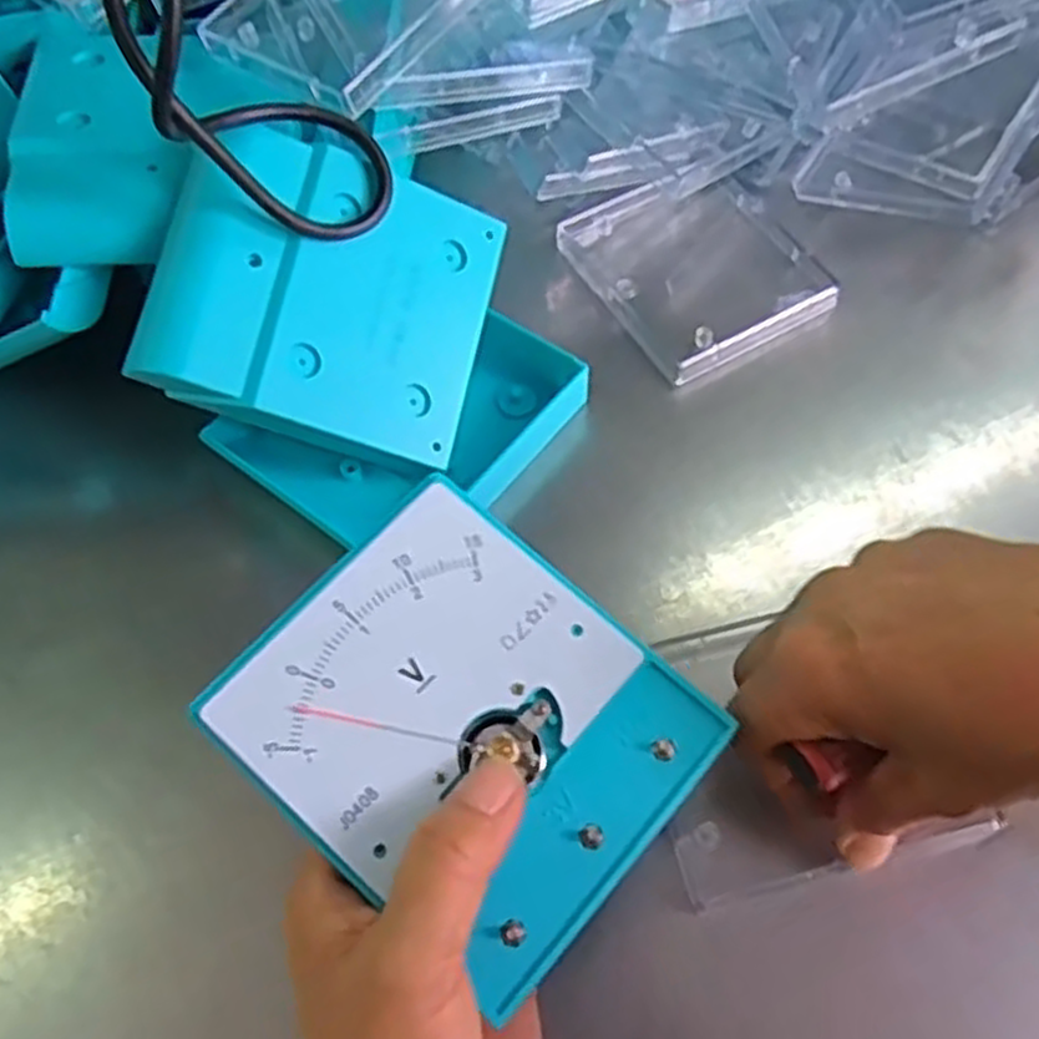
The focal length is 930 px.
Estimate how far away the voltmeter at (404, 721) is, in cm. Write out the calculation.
Opposite edges: (309, 588), (613, 893)
True span ≈ 11.6 cm
Span in the image = √((613 - 309)² + (893 - 588)²) = 431 px
Depth = focal length × true span / span in the image = 930 × 11.6 / 431 = 25.0 cm
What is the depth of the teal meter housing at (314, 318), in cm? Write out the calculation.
Opposite edges: (164, 244), (480, 343)
True span ≈ 12.3 cm
Span in the image = √((480 - 164)² + (343 - 244)²) = 331 px
Depth = focal length × true span / span in the image = 930 × 12.3 / 331 = 34.6 cm
